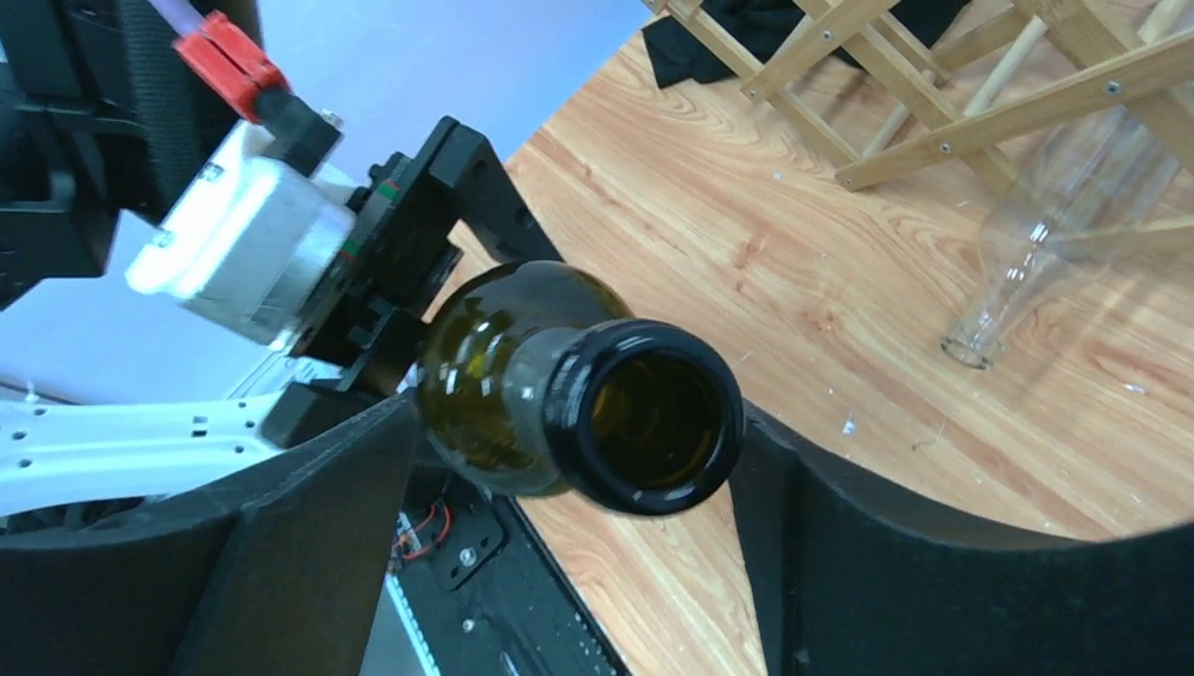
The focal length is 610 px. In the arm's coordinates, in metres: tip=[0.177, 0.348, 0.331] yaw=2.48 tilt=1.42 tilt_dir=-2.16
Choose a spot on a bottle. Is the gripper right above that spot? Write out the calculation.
Bottle: at (577, 397)
Spot straight below the gripper: (783, 589)
Gap right in the image ≈ 0.026 m, after correcting for the viewing angle (in raw pixels, the point is left of the landing spot)
Gap up in the image ≈ -0.020 m, after correcting for the viewing angle (in raw pixels, the point is above the landing spot)
Image right, in the arm's axes = (cos(yaw), sin(yaw)) = (cos(2.48), sin(2.48)) = (-0.789, 0.614)
Image up, in the arm's axes = (-sin(yaw), cos(yaw)) = (-0.614, -0.789)
Move = gap right × image right + gap up × image up = 0.026 × (-0.789, 0.614) + (-0.020) × (-0.614, -0.789) = (-0.008, 0.032) m
New position = tip + move = (0.177, 0.348) + (-0.008, 0.032) = (0.169, 0.380) m
Length of the move = √((-0.008)² + 0.032²) = 0.033 m
Lined up (within 0.02 m)? 0.033 ≥ 0.02, so no
